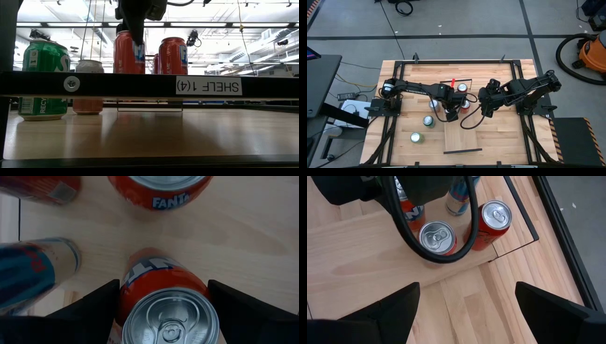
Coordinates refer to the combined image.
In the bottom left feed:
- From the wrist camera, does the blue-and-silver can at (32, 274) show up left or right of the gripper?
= left
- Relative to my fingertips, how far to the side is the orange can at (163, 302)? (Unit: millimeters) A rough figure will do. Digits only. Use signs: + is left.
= +3
